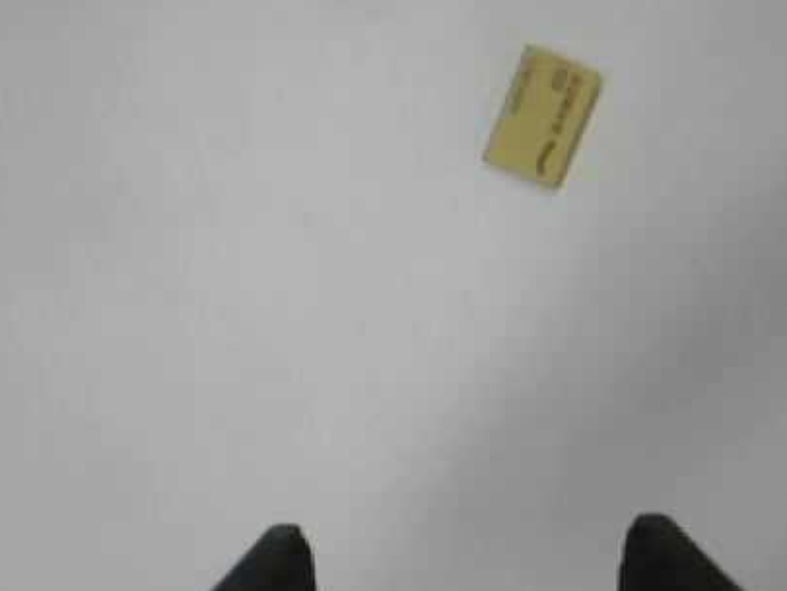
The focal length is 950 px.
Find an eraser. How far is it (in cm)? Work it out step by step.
Position in the image: (545, 113)
Opposite edges: (519, 176), (567, 59)
Span in the image = sqrt((567 - 519)^2 + (176 - 59)^2) = 126 px
Real span: about 3.2 cm
Distance = focal length * real span / span in the image = 950 * 3.2 / 126 = 24.1 cm
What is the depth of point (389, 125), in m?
0.259
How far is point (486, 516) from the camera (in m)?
0.286
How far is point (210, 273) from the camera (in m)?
0.270
